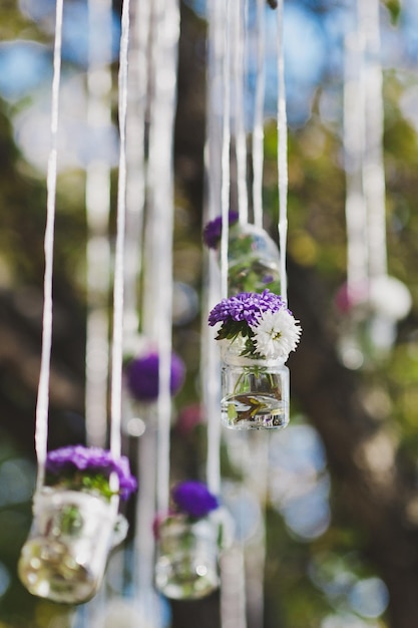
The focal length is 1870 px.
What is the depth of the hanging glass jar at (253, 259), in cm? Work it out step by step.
Endpoints: (251, 224), (251, 291)
Real span ≈ 5.9 cm
Span in the image = 291 − 224 = 67 px
Distance = focal length × real span / span in the image = 1870 × 5.9 / 67 = 164.7 cm
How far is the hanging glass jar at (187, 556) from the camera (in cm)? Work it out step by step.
Endpoints: (183, 515), (183, 599)
Real span ≈ 8.5 cm
Span in the image = 599 − 515 = 84 px
Distance = focal length × real span / span in the image = 1870 × 8.5 / 84 = 189.2 cm
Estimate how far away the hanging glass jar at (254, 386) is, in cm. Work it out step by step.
Endpoints: (254, 359), (254, 429)
Real span ≈ 5.6 cm
Span in the image = 429 − 359 = 70 px
Distance = focal length × real span / span in the image = 1870 × 5.6 / 70 = 149.6 cm
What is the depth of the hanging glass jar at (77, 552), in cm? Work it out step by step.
Endpoints: (85, 491), (58, 603)
Real span ≈ 9.9 cm
Span in the image = √((85 − 58)² + (603 − 491)²) = 115 px
Distance = focal length × real span / span in the image = 1870 × 9.9 / 115 = 161.0 cm
